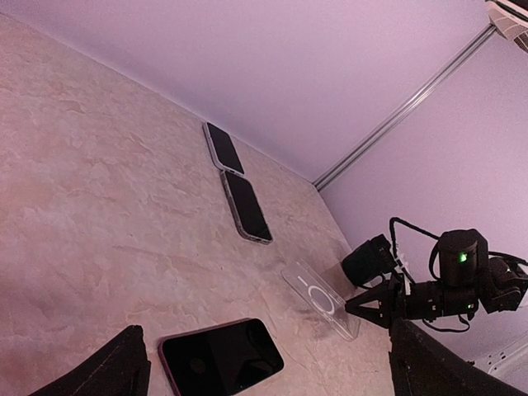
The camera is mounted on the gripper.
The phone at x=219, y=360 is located 19.8 centimeters from the end effector's fingertips.
